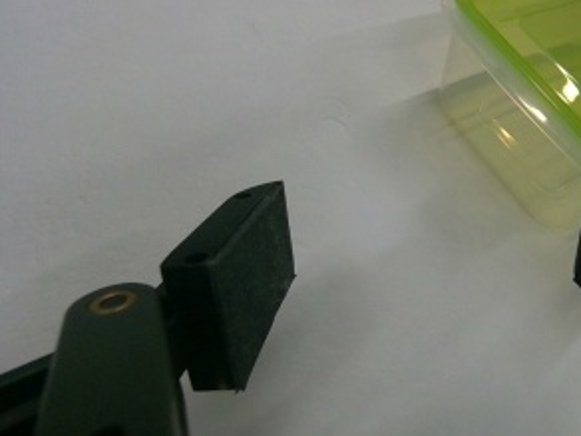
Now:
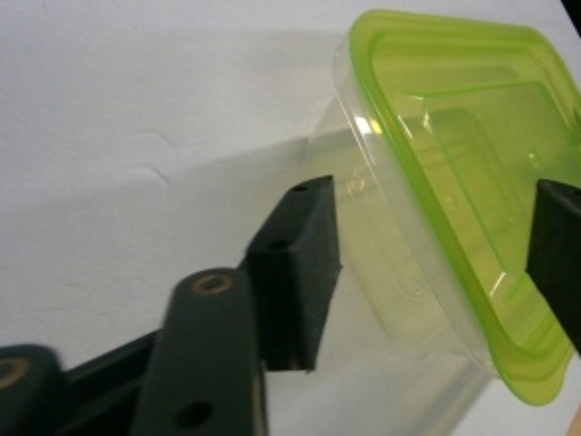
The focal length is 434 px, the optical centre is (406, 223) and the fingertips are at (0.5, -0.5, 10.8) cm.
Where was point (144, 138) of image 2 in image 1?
[326, 102]
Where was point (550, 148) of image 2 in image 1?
out of view
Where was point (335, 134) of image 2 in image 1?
[459, 82]
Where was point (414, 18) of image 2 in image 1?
out of view
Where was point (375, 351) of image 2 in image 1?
[524, 232]
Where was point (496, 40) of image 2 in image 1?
out of view
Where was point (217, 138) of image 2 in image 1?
[373, 96]
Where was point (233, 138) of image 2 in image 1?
[384, 94]
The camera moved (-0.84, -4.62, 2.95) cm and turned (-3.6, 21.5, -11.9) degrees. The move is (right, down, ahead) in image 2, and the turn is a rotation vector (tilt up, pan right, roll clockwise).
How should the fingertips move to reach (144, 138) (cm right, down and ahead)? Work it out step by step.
Match in image 1: (326, 102)
Lens distortion: small
With the camera's turn undone = (326, 102) rotated by (3.6, -21.5, 11.9) degrees = (170, 16)
Parallax in y = 16 - 138 = -122 px
Pixels from centre = 16 - 223 = -207 px
Depth = (focal length · move down - pixels from centre · move ahead) / parallax = (434 · (-4.62) - (-207) · 2.95) / (-122) = (-2005.08 - (-610.65)) / (-122) = -1394.43 / (-122) = 11.4 cm
Right of the camera = (x - centre x) · depth / focal length = (144 - 406) · 11.4 / 434 = -6.9 cm
Down from the camera = (y - centre y) · depth / focal length = (138 - 223) · 11.4 / 434 = -2.2 cm
Offset = (right, down, depth) - fingertips = (-6.9, -2.2, 11.4) - (0.5, -0.5, 10.8) = (-7.4, -1.7, 0.6) cm
Is that point where the fingertips would close? no
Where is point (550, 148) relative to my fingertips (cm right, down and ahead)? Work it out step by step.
Match in image 1: out of view, so can't triangulate
Estimated depth ≈ 18.5 cm
Right of the camera = (x - centre x) · depth / focal length = (550 - 406) · 18.5 / 434 = 6.1 cm
Down from the camera = (y - centre y) · depth / focal length = (148 - 223) · 18.5 / 434 = -3.2 cm
Offset = (right, down, depth) - fingertips = (6.1, -3.2, 18.5) - (0.5, -0.5, 10.8) = (5.6, -2.7, 7.7) cm
Is that point where the fingertips would close? no
